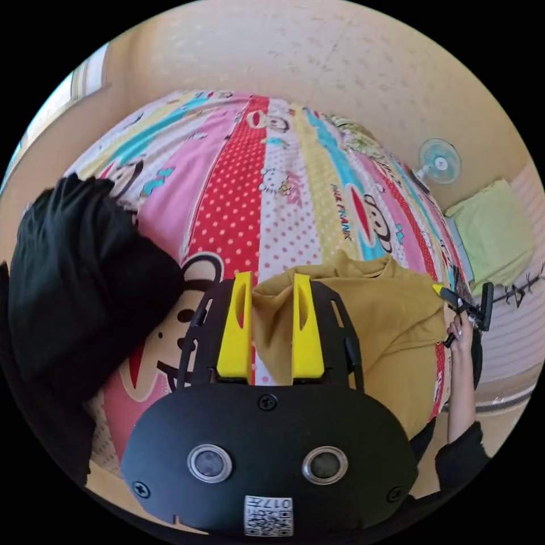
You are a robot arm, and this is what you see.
Q: Quick one: pixel x=264, y=176 or pixel x=347, y=209, which is farther out from the camera?
A: Farther: pixel x=347, y=209
Q: In three-dimensional space, how far apart are pixel x=309, y=267 and pixel x=167, y=221?
A: They're about 23.8 cm apart.
Q: Distance of pixel x=167, y=221 from the lens?
A: Around 21.3 cm.
